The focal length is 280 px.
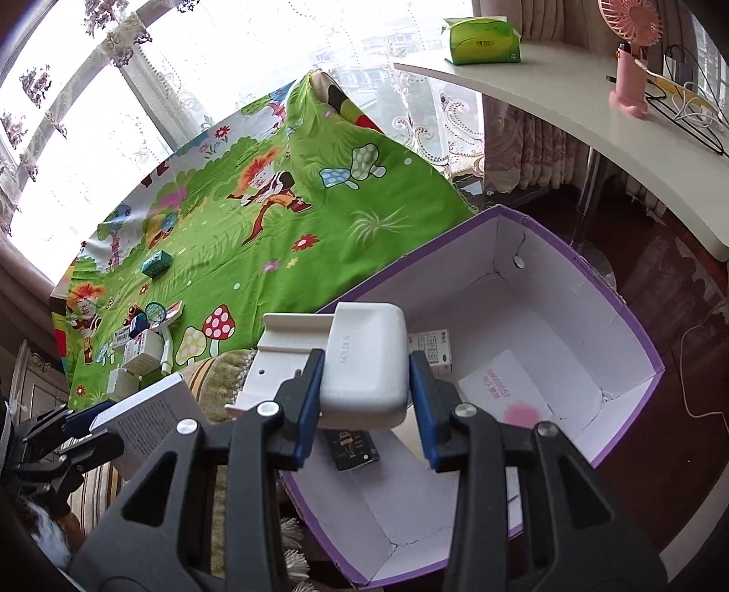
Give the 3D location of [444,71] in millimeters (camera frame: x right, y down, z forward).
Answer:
(123, -347, 352)

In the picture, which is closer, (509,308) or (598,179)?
(509,308)

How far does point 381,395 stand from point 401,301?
207 mm

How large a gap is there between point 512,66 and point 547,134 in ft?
1.904

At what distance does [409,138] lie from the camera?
76.2 centimetres

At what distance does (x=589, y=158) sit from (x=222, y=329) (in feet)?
2.573

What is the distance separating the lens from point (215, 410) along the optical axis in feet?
0.629

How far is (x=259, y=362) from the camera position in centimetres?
14.1

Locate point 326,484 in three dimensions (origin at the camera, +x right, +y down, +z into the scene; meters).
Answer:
(-0.040, 0.188, 0.211)

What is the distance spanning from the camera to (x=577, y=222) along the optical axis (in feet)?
1.997

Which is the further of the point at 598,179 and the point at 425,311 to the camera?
the point at 598,179

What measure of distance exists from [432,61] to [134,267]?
2.717 ft

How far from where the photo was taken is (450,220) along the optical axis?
11.25 inches

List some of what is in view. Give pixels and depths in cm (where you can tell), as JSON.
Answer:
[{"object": "purple box", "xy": [633, 318]}, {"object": "pink fan", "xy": [630, 59]}, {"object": "green tissue pack", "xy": [482, 41]}, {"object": "dark packet", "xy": [353, 448], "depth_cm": 24.4}, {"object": "white curved desk", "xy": [569, 119], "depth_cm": 19.4}, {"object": "white plastic holder", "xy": [359, 364], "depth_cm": 10.7}]

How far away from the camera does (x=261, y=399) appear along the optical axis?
119 mm

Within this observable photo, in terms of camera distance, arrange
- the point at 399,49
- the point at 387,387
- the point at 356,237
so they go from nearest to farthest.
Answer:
1. the point at 387,387
2. the point at 356,237
3. the point at 399,49

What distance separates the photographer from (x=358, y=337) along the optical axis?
120 mm

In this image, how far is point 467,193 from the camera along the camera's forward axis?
1055 millimetres
